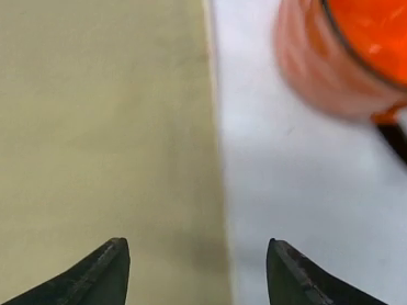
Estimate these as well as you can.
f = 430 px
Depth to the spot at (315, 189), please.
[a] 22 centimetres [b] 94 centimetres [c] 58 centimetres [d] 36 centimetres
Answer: a
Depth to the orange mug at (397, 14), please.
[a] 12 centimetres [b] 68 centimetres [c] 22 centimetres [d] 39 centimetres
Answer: c
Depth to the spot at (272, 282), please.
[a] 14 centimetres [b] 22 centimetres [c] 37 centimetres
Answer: a
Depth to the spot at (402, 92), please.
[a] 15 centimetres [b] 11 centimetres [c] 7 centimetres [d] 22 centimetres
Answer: a
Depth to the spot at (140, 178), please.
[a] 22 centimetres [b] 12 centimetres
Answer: a
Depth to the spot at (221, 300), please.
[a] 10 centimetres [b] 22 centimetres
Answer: b
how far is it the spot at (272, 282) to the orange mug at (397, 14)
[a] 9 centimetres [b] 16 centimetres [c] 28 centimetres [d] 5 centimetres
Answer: b
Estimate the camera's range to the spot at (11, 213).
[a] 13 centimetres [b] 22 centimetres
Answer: b
